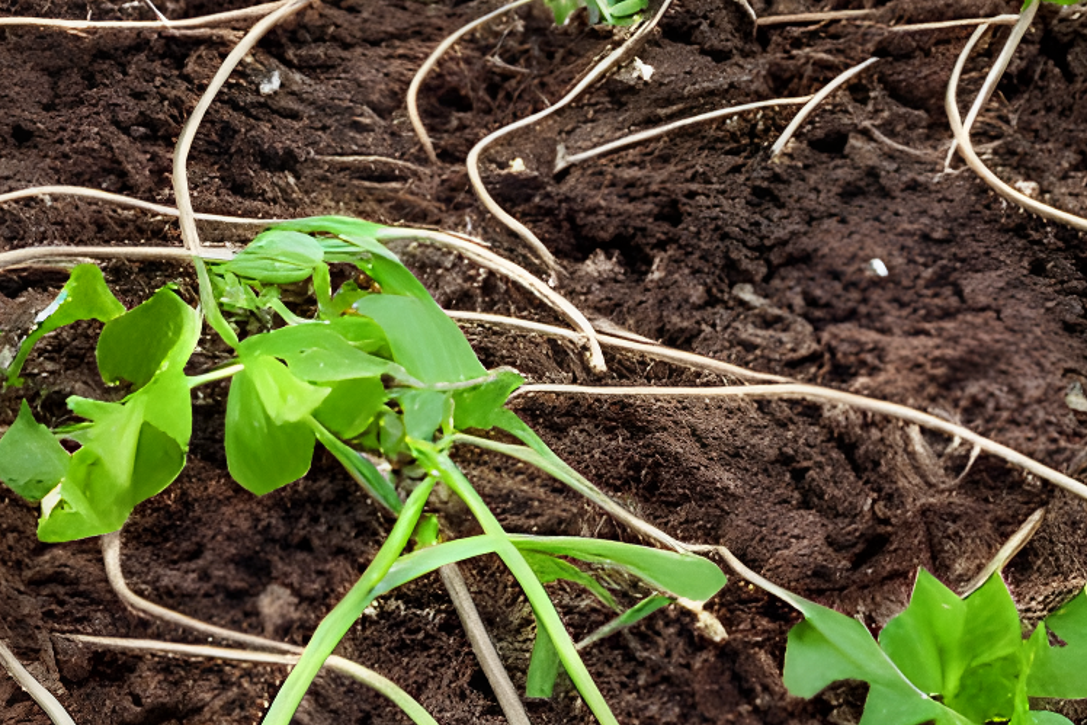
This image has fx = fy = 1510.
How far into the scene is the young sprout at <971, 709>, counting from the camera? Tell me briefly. About 475 mm.
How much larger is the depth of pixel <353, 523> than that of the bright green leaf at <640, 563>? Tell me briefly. 85 mm behind.
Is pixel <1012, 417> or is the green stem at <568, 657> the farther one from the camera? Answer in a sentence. My answer is pixel <1012, 417>.
